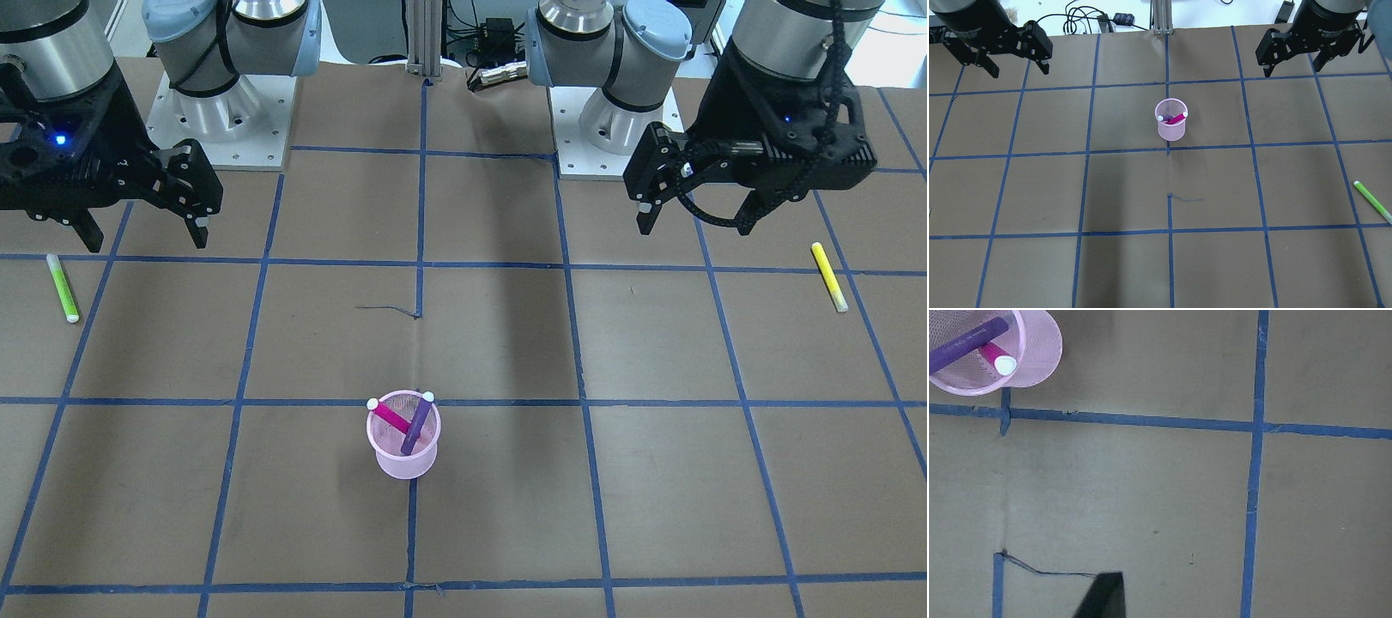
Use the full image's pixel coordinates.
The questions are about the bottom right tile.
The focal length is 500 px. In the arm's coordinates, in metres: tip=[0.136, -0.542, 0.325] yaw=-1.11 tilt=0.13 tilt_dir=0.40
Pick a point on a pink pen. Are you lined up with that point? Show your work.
Pink pen: pixel (996, 356)
Spot straight below the gripper: (1248, 465)
Gap right in the picture: about -0.204 m
Gap up in the picture: about 0.102 m
Picture right, in the arm's axes = (cos(yaw), sin(yaw)) = (cos(-1.11), sin(-1.11)) = (0.445, -0.896)
Picture up, in the arm's axes = (-sin(yaw), cos(yaw)) = (0.896, 0.445)
Move = gap right * picture right + gap up * picture up = -0.204 * (0.445, -0.896) + 0.102 * (0.896, 0.445) = (0.001, 0.228) m
Target = tip + move = (0.136, -0.542) + (0.001, 0.228) = (0.137, -0.314) m
Distance to move = sqrt(0.001^2 + 0.228^2) = 0.228 m
Lined up (within 0.02 m)? 0.228 >= 0.02, so no
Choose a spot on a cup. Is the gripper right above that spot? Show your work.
Cup: pixel (1041, 342)
Spot straight below the gripper: (1248, 465)
Gap right in the picture: about -0.175 m
Gap up in the picture: about 0.116 m
Picture right, in the arm's axes = (cos(yaw), sin(yaw)) = (cos(-1.11), sin(-1.11)) = (0.445, -0.896)
Picture up, in the arm's axes = (-sin(yaw), cos(yaw)) = (0.896, 0.445)
Move = gap right * picture right + gap up * picture up = -0.175 * (0.445, -0.896) + 0.116 * (0.896, 0.445) = (0.026, 0.208) m
Target = tip + move = (0.136, -0.542) + (0.026, 0.208) = (0.162, -0.334) m
Distance to move = sqrt(0.026^2 + 0.208^2) = 0.210 m
Lined up (within 0.02 m)? 0.210 >= 0.02, so no
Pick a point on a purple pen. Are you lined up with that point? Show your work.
Purple pen: pixel (955, 348)
Spot straight below the gripper: (1248, 465)
Gap right in the picture: about -0.228 m
Gap up in the picture: about 0.108 m
Picture right, in the arm's axes = (cos(yaw), sin(yaw)) = (cos(-1.11), sin(-1.11)) = (0.445, -0.896)
Picture up, in the arm's axes = (-sin(yaw), cos(yaw)) = (0.896, 0.445)
Move = gap right * picture right + gap up * picture up = -0.228 * (0.445, -0.896) + 0.108 * (0.896, 0.445) = (-0.005, 0.252) m
Target = tip + move = (0.136, -0.542) + (-0.005, 0.252) = (0.131, -0.290) m
Distance to move = sqrt((-0.005)^2 + 0.252^2) = 0.252 m
Lined up (within 0.02 m)? 0.252 >= 0.02, so no
